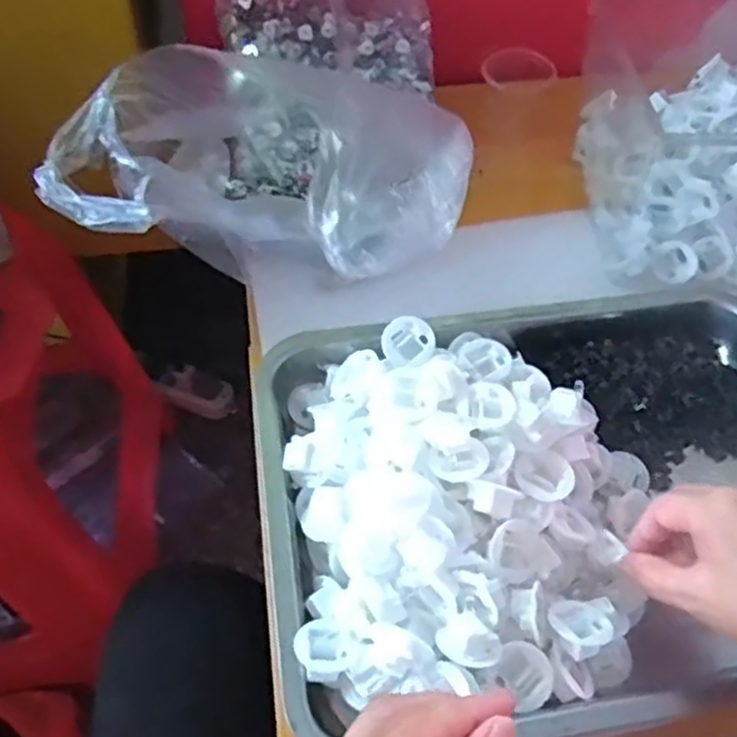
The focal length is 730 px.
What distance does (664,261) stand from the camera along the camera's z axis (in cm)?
58.8

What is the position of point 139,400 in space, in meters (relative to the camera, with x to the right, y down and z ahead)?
(-0.309, 0.042, 0.979)

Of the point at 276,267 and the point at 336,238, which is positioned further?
the point at 276,267

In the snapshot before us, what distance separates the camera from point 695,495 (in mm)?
383

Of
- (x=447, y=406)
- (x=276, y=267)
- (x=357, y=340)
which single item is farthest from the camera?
(x=276, y=267)

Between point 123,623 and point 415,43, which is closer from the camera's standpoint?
point 123,623

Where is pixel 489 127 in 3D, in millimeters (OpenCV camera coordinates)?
(114, -227, 685)

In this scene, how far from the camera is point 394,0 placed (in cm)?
65.2

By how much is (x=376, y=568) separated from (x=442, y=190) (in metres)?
0.281

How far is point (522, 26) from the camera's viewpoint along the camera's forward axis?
69.0 cm

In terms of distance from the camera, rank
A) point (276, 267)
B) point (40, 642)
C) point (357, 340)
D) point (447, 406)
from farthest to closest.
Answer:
point (40, 642)
point (276, 267)
point (357, 340)
point (447, 406)

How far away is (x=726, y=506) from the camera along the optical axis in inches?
14.34

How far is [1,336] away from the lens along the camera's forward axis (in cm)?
61.5

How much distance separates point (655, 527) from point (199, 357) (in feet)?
2.970

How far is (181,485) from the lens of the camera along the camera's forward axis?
3.674 ft

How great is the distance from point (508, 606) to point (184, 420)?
81.8 centimetres

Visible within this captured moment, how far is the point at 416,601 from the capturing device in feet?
1.323

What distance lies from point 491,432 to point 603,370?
12.2cm

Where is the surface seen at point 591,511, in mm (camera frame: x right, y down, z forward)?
(143, 92, 466)

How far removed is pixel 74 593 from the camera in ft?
2.350

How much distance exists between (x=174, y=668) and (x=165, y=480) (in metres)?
0.683

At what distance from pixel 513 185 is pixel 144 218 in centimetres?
37.1

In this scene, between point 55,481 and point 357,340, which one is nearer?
point 357,340
